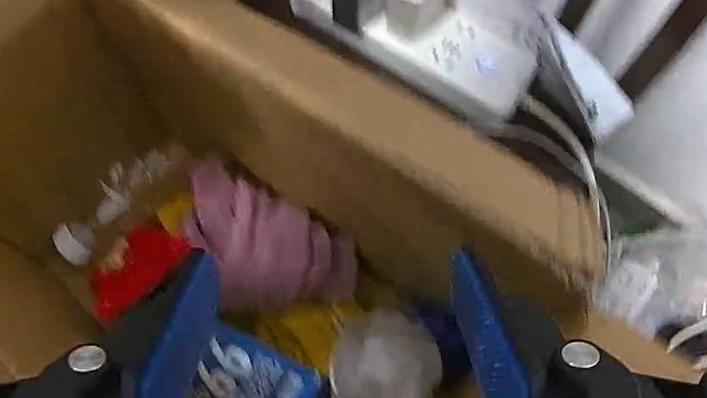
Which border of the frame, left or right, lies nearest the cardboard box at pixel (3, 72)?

left

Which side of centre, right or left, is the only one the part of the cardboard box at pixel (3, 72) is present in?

left

